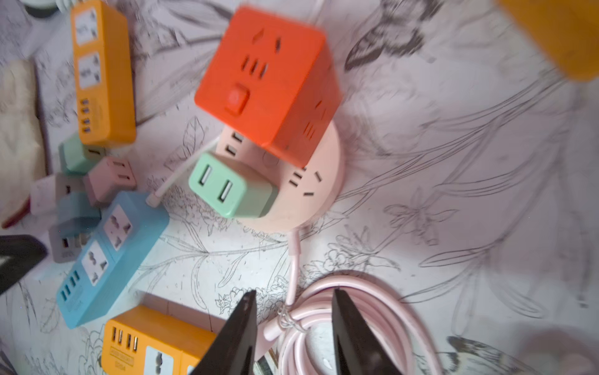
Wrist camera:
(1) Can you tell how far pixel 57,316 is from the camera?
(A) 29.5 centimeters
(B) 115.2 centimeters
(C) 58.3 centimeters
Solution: A
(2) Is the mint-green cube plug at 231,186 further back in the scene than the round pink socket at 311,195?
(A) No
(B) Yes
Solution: A
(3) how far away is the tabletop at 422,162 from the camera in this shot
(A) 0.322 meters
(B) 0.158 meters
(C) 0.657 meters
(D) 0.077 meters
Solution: B
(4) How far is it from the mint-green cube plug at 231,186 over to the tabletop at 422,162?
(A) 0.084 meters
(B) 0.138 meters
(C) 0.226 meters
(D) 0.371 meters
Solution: B
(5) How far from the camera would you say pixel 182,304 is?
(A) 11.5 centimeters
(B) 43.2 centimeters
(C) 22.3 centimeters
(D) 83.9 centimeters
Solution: C
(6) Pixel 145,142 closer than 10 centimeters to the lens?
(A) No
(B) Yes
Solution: A
